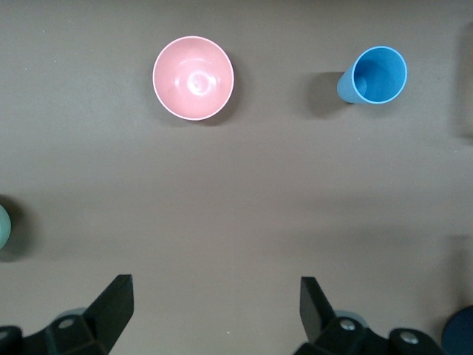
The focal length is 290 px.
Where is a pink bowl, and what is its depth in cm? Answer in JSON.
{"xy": [193, 73], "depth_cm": 51.4}
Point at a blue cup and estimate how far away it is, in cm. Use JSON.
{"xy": [375, 79], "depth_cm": 49.9}
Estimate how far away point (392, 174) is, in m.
0.55
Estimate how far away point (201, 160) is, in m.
0.55
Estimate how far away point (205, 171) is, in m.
0.55
